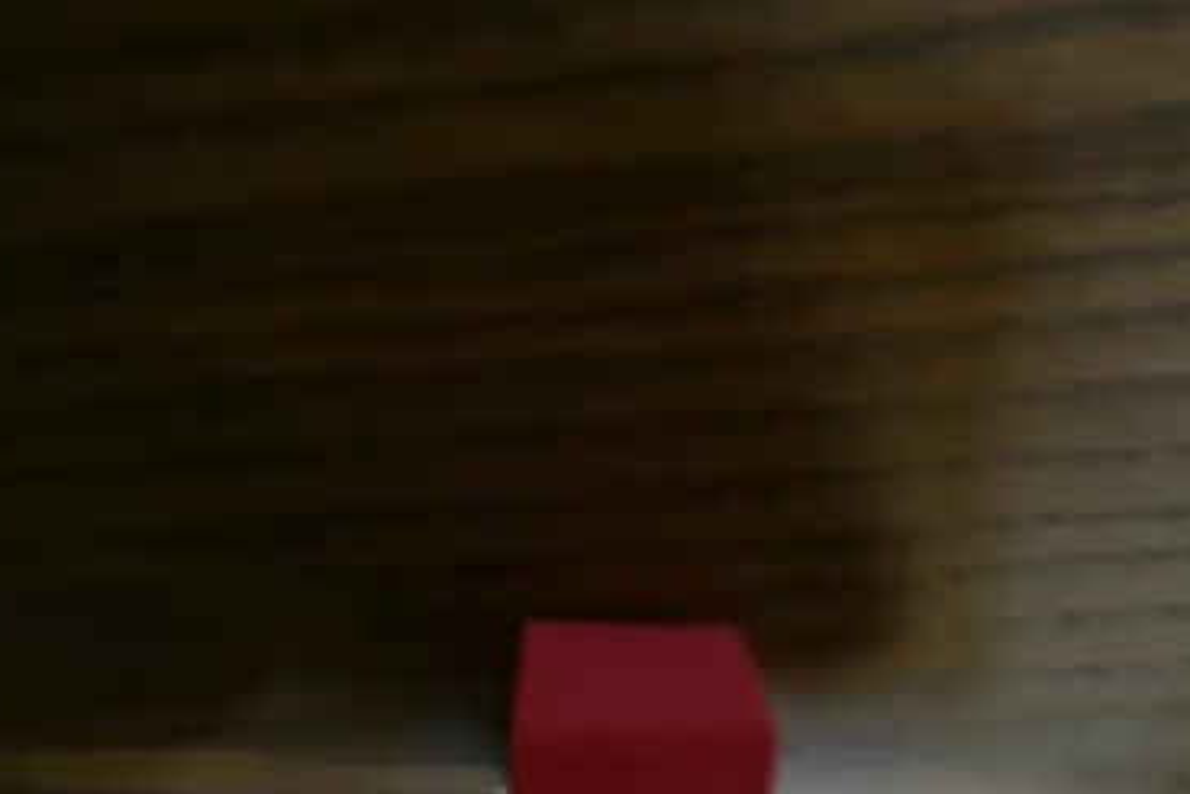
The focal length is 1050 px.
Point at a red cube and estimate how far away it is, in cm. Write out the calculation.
Position in the image: (640, 782)
Endpoints: (514, 785), (769, 785)
Size in the image = 769 - 514 = 255 px
Actual size ≈ 2.5 cm
Distance = focal length * actual size / size in the image = 1050 * 2.5 / 255 = 10.3 cm
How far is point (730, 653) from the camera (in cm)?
11.8
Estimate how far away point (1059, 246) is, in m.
0.11
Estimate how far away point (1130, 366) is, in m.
0.12
